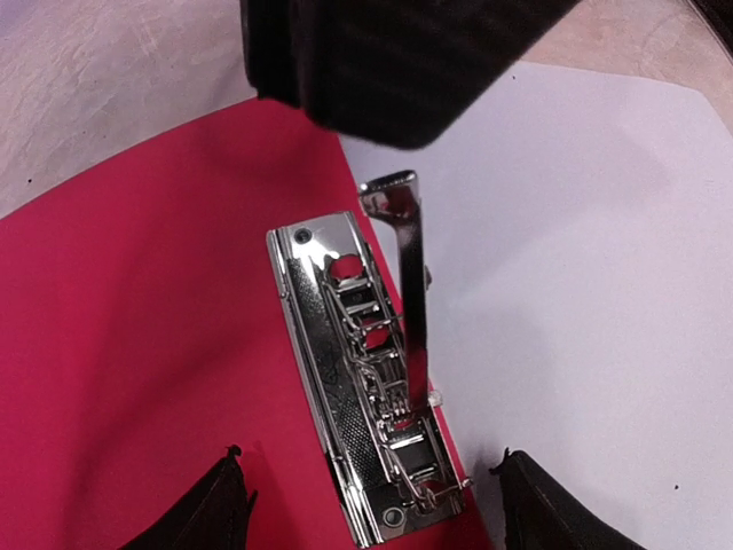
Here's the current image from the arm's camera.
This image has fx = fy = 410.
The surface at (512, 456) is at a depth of 3.5 inches.
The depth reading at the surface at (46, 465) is 3.8 inches.
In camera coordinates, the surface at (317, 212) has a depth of 5.2 inches.
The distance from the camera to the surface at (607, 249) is 4.8 inches.
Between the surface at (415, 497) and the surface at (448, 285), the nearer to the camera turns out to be the surface at (415, 497).
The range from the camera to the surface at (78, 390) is 4.3 inches.
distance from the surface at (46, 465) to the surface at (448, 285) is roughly 5.9 inches
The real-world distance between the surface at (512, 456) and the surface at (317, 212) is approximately 3.7 inches.
